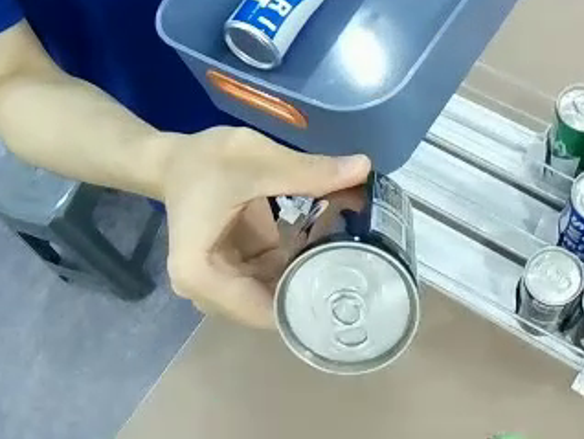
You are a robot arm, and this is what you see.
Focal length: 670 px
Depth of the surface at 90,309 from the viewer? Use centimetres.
about 175.2 cm

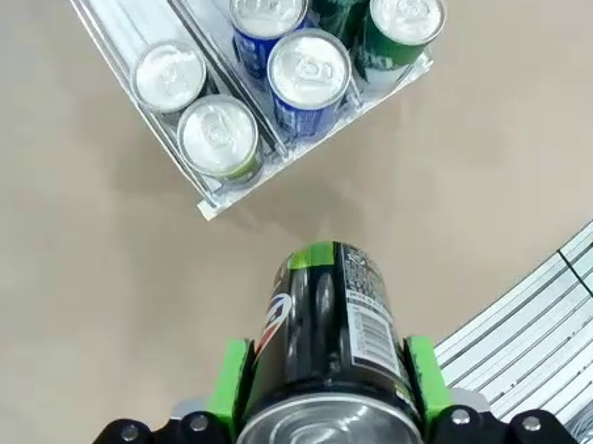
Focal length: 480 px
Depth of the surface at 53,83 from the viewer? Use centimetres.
about 41.8 cm

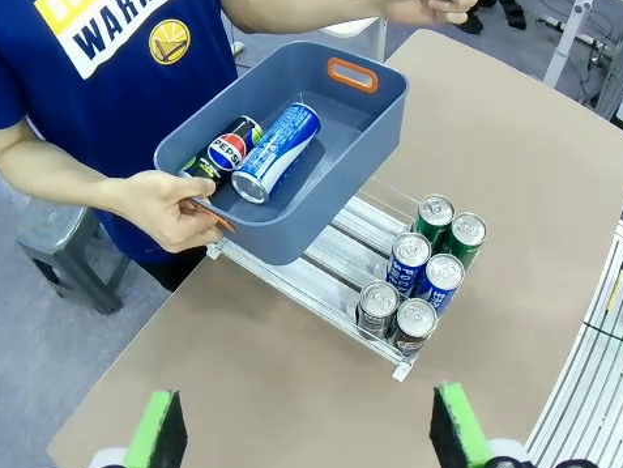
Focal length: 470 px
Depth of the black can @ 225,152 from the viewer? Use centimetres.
about 54.2 cm

